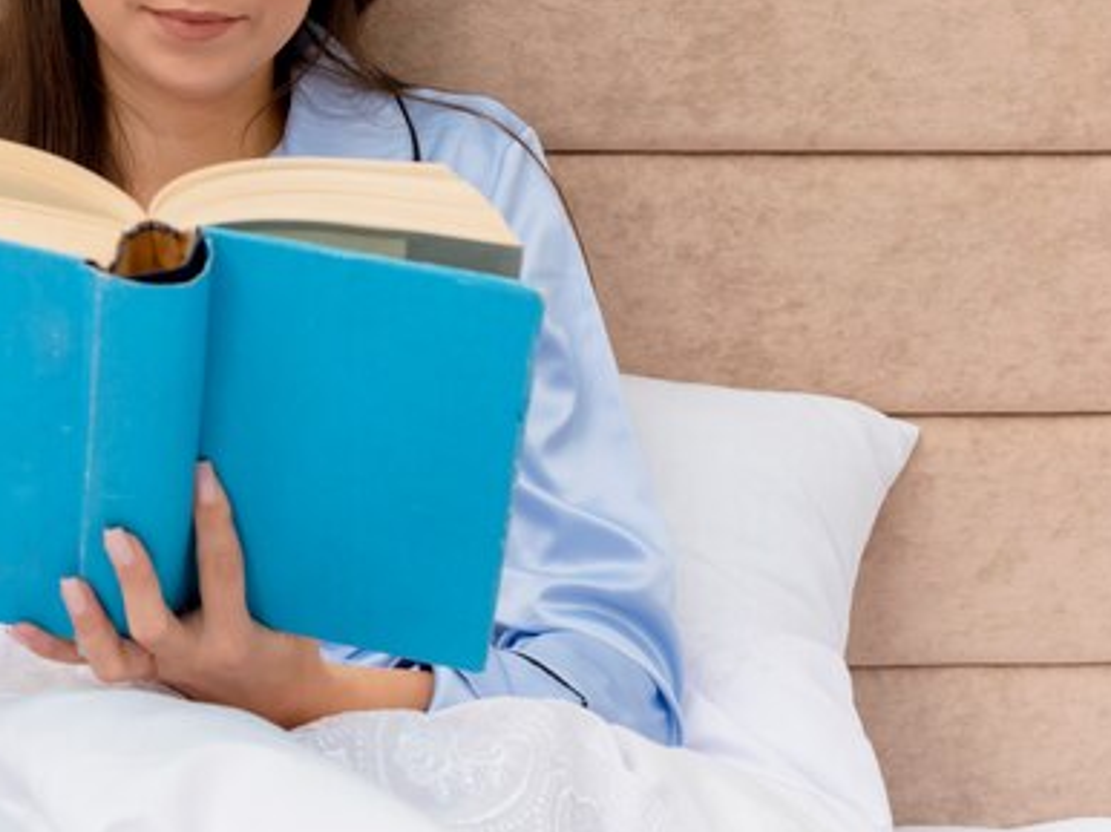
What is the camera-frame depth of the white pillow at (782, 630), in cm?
146.1
